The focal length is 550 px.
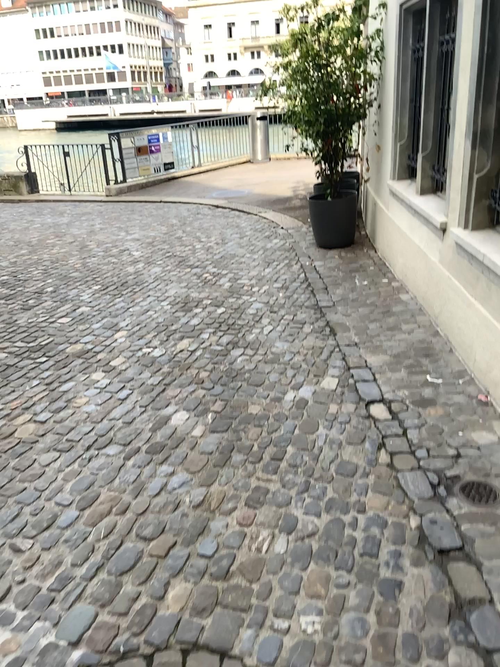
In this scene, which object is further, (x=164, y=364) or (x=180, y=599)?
(x=164, y=364)

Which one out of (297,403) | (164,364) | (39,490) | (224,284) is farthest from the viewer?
(224,284)

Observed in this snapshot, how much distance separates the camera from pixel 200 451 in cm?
253

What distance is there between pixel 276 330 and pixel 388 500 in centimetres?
180

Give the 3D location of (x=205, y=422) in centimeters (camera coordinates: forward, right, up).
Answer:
(275, -21, -48)

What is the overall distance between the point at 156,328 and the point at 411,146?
2.52 m

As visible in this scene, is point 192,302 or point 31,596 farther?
point 192,302

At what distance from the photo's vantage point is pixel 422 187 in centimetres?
421

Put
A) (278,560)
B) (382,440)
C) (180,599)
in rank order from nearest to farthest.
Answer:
(180,599) → (278,560) → (382,440)

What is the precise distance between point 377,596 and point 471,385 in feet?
4.99

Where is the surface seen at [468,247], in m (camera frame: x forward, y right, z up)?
(3.07, 1.22, 0.44)

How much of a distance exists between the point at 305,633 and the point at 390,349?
2.08m

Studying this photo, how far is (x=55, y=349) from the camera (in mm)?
3664

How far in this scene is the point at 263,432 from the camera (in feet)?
8.68

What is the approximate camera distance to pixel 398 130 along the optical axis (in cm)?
482

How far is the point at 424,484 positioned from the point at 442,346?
1.39m

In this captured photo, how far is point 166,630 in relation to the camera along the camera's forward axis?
1.67 m

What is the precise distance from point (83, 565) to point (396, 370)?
1977 millimetres

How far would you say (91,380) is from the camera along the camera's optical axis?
3.22 meters

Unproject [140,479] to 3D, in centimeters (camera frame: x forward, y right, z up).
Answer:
(235, -46, -65)

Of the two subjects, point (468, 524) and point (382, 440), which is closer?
point (468, 524)

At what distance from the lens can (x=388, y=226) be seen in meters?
4.88

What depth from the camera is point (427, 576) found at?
70.9 inches
